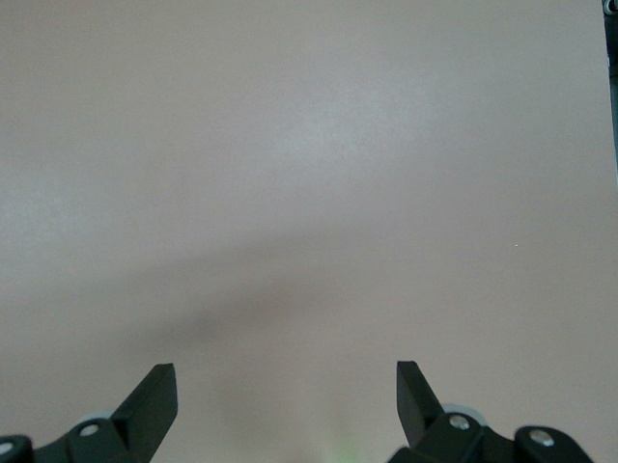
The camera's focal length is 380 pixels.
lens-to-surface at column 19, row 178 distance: 60.9 cm.
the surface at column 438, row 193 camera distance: 63.2 cm.
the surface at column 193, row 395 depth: 66.8 cm.
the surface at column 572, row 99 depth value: 61.7 cm.
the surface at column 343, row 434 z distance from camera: 68.7 cm.
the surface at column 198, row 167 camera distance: 61.7 cm.
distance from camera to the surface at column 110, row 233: 62.6 cm.
